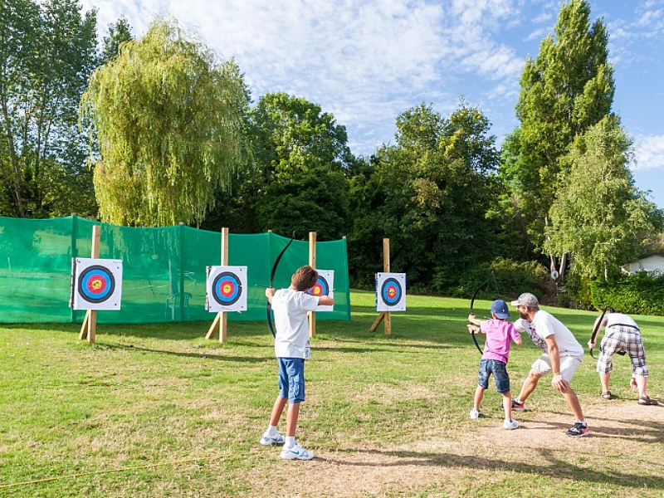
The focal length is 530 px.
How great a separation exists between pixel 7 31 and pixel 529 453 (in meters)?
24.3

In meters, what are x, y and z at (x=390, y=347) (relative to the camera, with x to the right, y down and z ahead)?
(1.01, 1.69, 9.10)

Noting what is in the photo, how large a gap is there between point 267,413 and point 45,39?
22555 mm

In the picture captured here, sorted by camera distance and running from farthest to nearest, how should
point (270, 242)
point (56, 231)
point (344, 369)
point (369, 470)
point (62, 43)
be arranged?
point (62, 43), point (270, 242), point (56, 231), point (344, 369), point (369, 470)

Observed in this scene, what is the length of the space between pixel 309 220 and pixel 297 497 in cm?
2815

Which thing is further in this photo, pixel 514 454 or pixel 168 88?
pixel 168 88

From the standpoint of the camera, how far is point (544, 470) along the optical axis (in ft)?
12.0

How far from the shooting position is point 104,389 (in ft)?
18.0

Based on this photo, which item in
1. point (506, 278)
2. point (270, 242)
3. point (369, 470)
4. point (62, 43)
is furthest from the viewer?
point (506, 278)

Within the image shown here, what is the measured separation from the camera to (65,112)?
2294cm

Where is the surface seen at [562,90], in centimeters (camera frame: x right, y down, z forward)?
(1367, -943, 3141)

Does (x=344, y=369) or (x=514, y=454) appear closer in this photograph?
(x=514, y=454)

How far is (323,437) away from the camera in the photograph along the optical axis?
13.8 feet

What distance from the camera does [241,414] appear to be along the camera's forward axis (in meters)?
4.73

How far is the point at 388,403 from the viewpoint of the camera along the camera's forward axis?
5312 mm

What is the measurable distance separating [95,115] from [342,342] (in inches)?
337

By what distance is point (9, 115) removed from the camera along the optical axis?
2227 cm

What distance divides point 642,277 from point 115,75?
73.7 feet

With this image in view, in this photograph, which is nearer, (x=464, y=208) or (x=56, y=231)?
(x=56, y=231)

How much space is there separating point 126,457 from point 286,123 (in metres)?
36.5

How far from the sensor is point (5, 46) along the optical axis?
825 inches

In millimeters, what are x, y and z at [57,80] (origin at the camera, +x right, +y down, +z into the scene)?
(-11612, -7150, 22406)

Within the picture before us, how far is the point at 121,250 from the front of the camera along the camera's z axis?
9.90 meters
